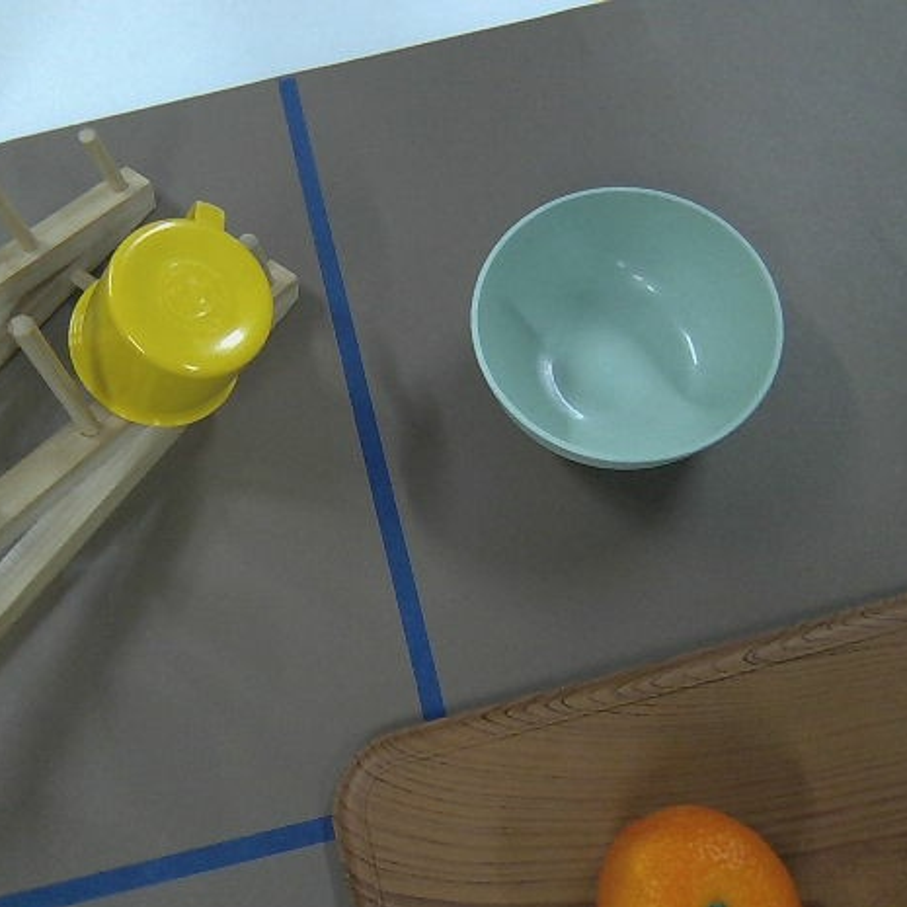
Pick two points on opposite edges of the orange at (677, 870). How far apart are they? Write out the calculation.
Physical span ≈ 6.6 cm
Edges: (601, 870), (787, 870)
Span in pixels = 787 − 601 = 186 px
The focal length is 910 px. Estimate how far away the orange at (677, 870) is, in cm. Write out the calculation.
Depth = focal length × physical span ÷ span in pixels = 910 × 6.6 ÷ 186 = 32.3 cm
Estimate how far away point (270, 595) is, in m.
0.42
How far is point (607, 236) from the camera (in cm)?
43.2
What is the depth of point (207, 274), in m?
0.36
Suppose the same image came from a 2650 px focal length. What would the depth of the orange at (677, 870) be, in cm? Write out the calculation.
Depth = focal length × physical span ÷ span in pixels = 2650 × 6.6 ÷ 186 = 94.0 cm
